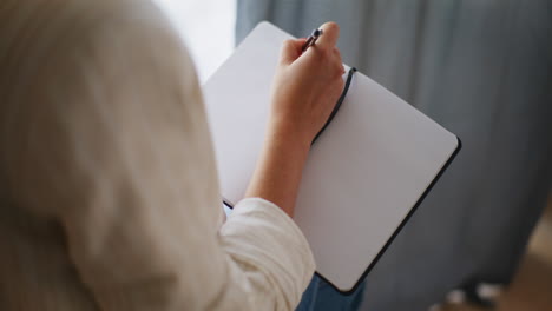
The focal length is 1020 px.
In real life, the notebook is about 26 cm long.
